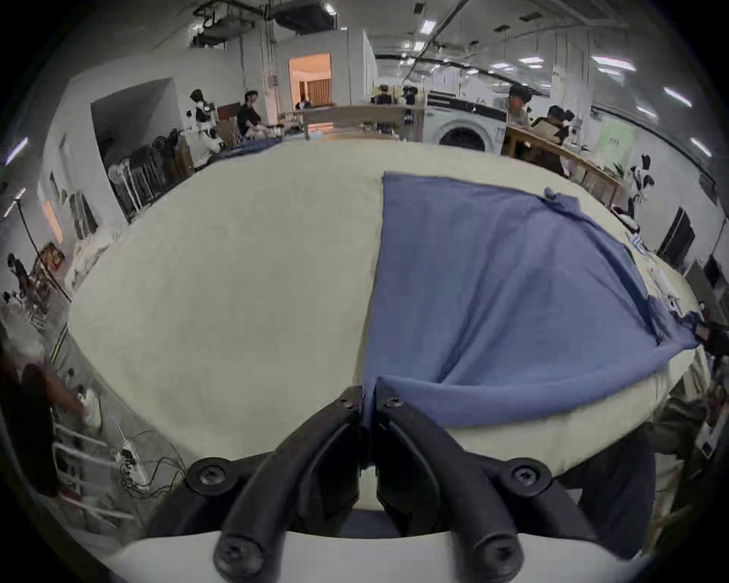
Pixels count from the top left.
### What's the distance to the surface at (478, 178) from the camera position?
That's 469 mm.

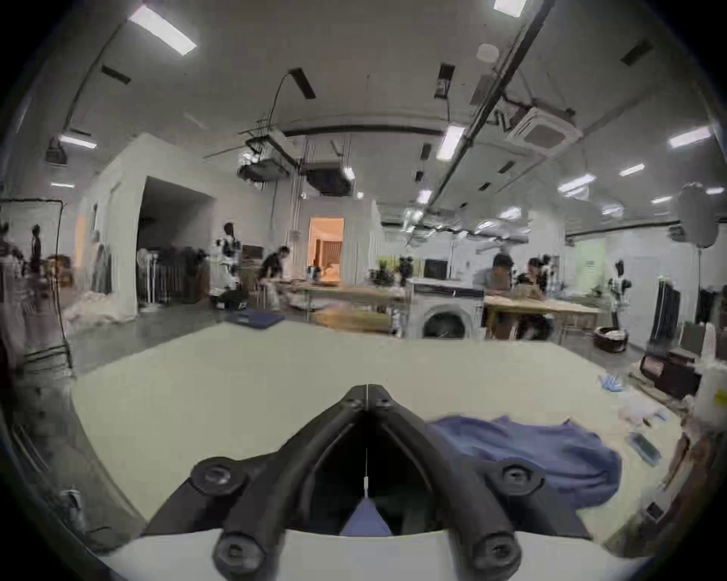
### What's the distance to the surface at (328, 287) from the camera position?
That's 1753 mm.

